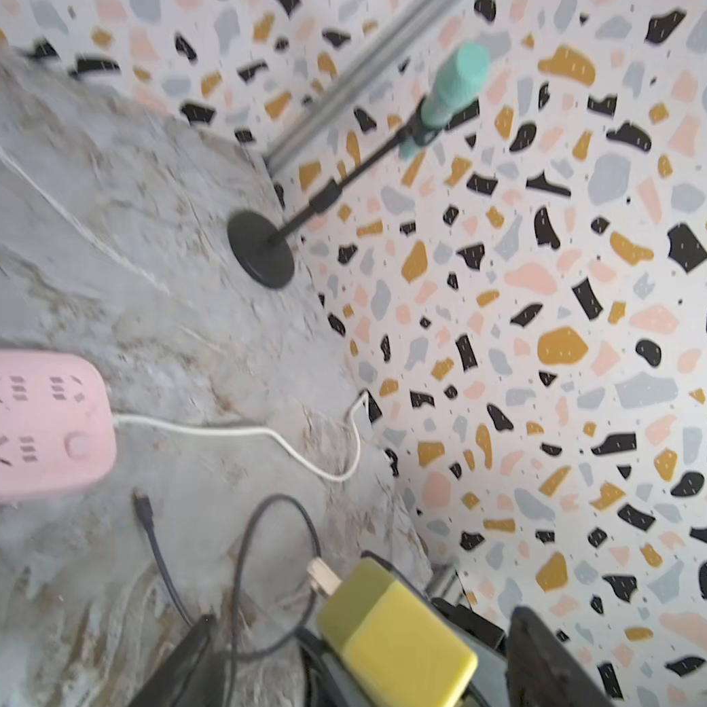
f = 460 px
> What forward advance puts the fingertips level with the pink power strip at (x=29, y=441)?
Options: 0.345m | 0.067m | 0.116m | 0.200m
0.200m
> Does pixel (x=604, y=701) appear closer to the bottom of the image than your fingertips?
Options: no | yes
yes
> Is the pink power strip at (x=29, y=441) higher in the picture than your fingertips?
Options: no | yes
yes
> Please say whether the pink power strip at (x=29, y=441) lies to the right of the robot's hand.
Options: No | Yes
No
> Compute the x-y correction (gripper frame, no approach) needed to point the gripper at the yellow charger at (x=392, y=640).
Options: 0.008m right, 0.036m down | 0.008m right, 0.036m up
0.008m right, 0.036m down
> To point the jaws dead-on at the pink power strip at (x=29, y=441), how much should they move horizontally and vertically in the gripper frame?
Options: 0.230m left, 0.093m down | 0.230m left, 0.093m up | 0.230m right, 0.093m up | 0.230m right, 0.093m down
0.230m left, 0.093m down
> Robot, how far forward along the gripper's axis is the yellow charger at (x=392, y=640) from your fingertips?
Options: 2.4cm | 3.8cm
2.4cm
